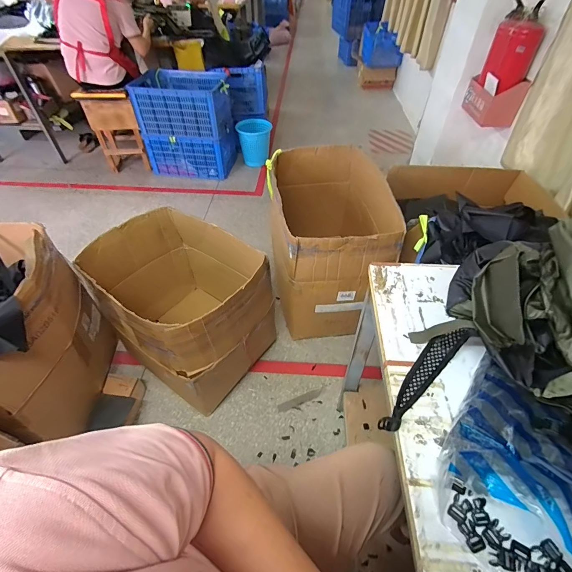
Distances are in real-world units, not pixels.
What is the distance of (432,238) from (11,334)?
116.5 centimetres

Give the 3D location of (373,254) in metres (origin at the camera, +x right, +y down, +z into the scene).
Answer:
(0.305, -0.109, 1.125)

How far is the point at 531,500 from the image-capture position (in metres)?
0.36

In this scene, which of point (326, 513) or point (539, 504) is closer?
point (539, 504)

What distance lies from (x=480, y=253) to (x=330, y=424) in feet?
2.80

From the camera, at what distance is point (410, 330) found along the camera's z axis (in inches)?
24.79

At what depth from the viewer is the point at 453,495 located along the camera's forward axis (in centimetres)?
44.0

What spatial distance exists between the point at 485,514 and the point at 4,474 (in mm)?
527

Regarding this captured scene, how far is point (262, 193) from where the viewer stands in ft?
7.36

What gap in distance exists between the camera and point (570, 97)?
3.892 feet

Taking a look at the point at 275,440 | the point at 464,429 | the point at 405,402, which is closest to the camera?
the point at 464,429

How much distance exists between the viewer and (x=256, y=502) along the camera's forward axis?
1.086 ft

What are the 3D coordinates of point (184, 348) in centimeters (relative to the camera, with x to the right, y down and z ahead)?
(-31.0, 19.1, 98.2)

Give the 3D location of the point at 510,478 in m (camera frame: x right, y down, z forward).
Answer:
(0.264, 0.227, 0.378)

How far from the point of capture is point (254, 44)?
2248mm

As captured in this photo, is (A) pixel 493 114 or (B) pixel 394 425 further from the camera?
(A) pixel 493 114

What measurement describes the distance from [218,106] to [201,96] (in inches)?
5.41

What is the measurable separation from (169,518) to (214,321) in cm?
78.0

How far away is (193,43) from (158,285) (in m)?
1.76

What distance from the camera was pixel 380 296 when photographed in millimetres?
690

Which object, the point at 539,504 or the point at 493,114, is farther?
the point at 493,114

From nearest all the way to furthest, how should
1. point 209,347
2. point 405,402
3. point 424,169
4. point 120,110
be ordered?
point 405,402 < point 209,347 < point 424,169 < point 120,110

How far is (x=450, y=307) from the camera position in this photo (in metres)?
0.64
